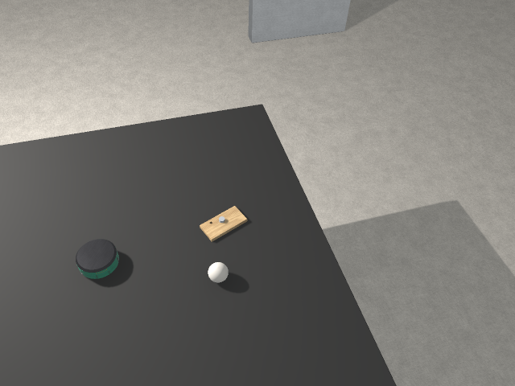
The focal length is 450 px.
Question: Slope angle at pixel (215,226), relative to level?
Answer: 2°

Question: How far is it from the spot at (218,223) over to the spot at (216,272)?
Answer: 15.1 cm

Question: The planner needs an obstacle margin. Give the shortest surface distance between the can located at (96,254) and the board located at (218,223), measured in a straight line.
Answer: 19.1 cm

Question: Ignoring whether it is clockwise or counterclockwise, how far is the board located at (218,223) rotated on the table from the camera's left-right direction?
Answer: 37°

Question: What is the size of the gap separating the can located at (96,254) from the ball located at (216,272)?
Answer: 20.0 cm

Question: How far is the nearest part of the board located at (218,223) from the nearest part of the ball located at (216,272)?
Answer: 7.4 cm

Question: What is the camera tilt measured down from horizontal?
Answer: 49°

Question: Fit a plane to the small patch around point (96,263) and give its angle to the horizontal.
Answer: 0°

